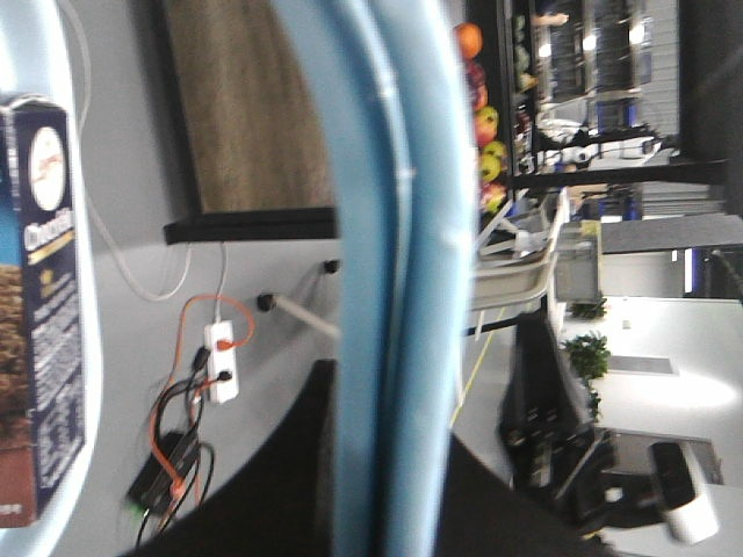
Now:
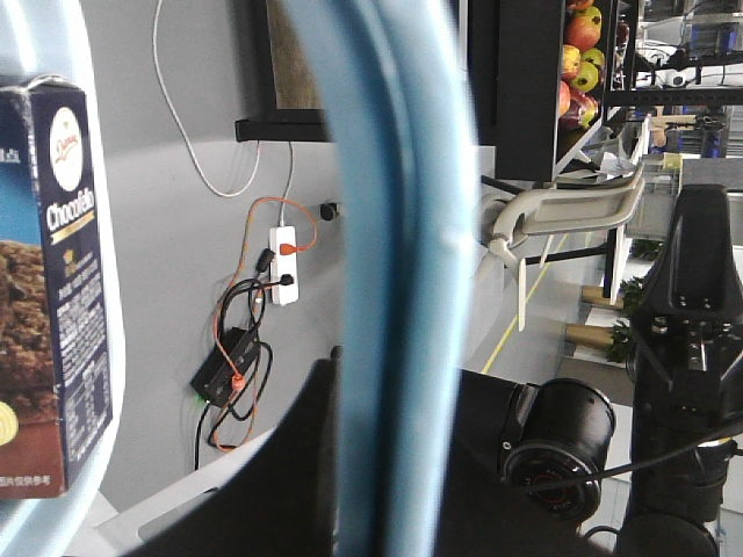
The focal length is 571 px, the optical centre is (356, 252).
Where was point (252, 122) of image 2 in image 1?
[181, 225]
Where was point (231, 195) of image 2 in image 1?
[163, 297]
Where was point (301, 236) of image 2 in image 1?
[237, 330]
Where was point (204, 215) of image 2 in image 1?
[135, 320]
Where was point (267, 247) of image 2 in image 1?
[202, 346]
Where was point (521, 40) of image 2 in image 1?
hidden
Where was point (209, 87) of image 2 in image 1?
[137, 196]
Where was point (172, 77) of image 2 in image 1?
[98, 190]
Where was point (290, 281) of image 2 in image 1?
[229, 377]
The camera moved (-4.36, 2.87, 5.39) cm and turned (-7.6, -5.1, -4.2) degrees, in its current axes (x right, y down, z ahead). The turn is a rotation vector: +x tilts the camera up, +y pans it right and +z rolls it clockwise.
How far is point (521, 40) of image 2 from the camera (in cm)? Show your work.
Same point in image 1: hidden, so can't triangulate
Estimated depth: about 100.7 cm
